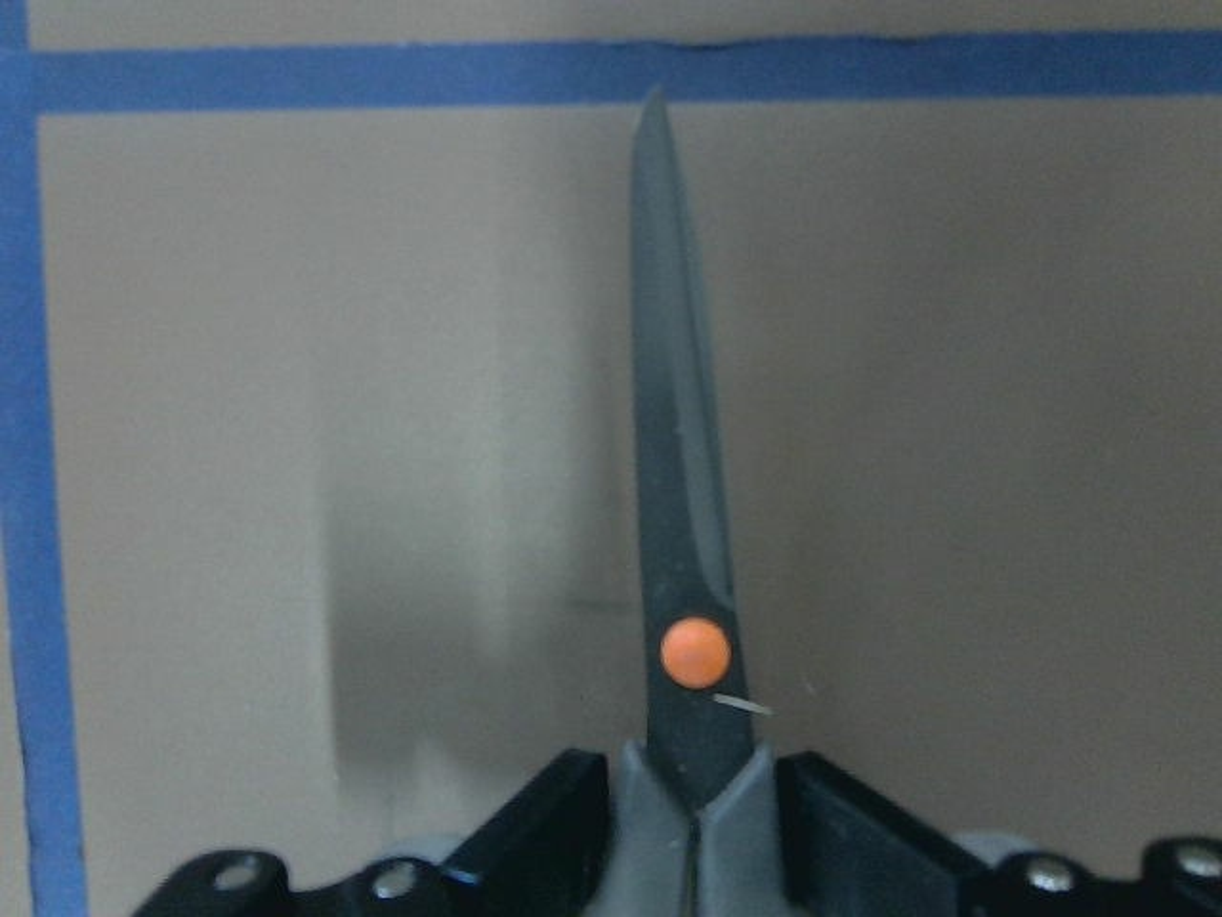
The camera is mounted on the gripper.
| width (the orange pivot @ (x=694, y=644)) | 0.4 in. |
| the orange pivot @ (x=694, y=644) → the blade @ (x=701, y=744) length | 0.6 in. |
